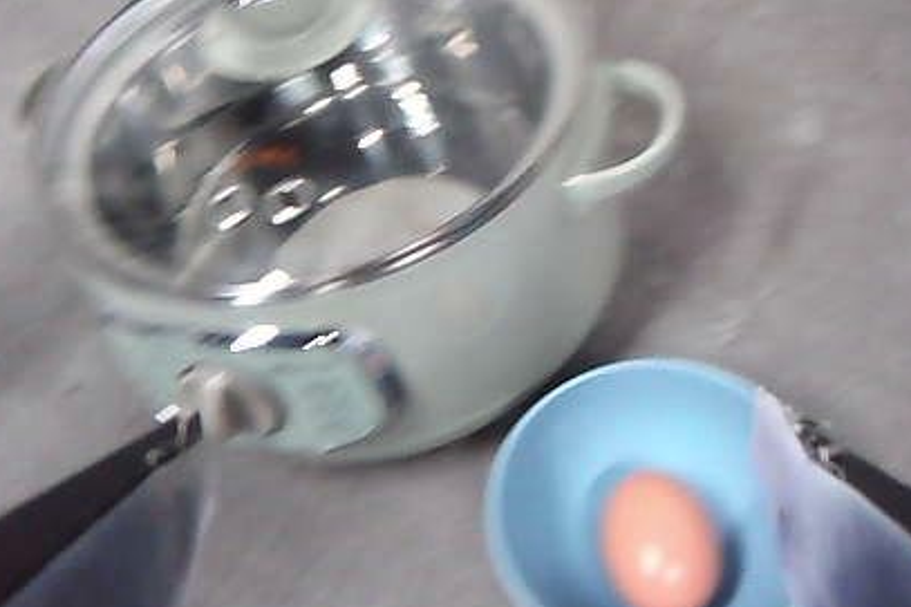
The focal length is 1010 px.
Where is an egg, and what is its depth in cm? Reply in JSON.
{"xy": [663, 540], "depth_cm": 36.9}
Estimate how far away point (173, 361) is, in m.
0.376
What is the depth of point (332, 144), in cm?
51.9
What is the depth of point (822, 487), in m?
0.113
